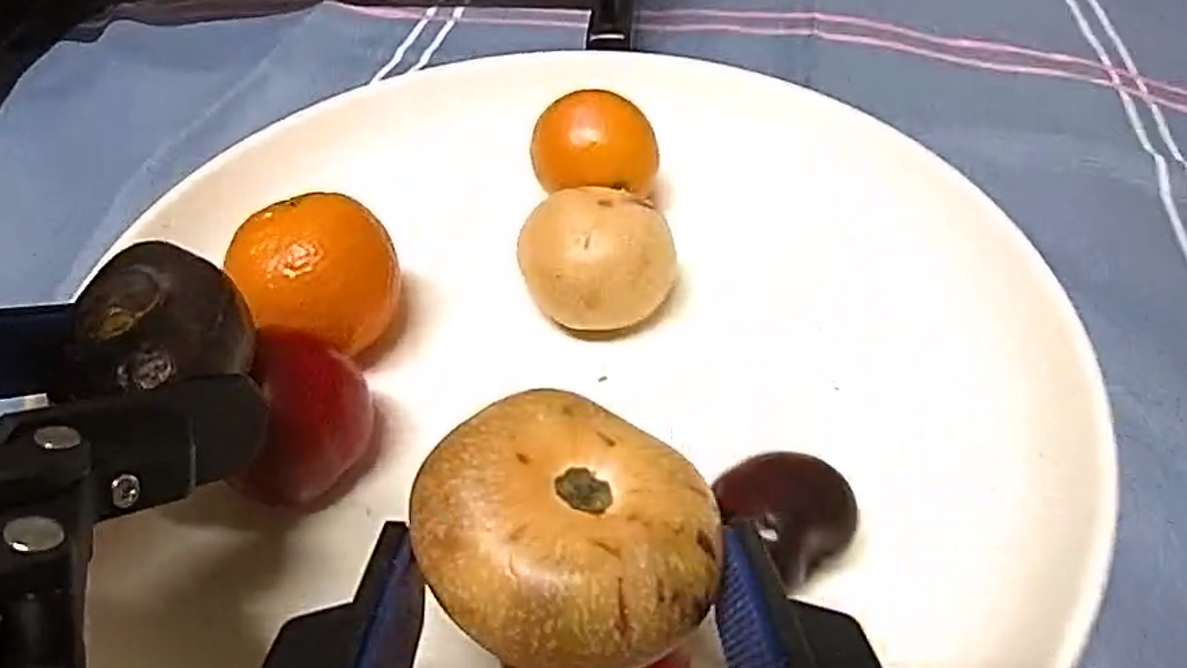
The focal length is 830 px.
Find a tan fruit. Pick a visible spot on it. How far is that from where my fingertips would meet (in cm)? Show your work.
Where the fingertips would meet: pixel (582, 561), depth ≈ 12.9 cm
Tan fruit: pixel (567, 538), depth ≈ 10.4 cm
Forward = object depth − fingertip depth = 10.4 − 12.9 = -2.5 cm
Right of the fingertips ≈ -0.2 cm
Down from the fingertips ≈ -1.0 cm
Straight-line distance = √(forward² + right² + down²) = √((-2.5)² + (-0.2)² + (-1.0)²) = 2.7 cm
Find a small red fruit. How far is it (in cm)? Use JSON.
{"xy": [319, 434], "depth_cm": 16.6}
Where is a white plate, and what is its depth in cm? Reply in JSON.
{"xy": [858, 313], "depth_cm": 21.0}
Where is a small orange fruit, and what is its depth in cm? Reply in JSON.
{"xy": [313, 264], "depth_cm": 18.7}
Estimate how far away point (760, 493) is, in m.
0.154
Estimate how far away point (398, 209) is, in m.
0.249
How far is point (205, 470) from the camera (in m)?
0.130
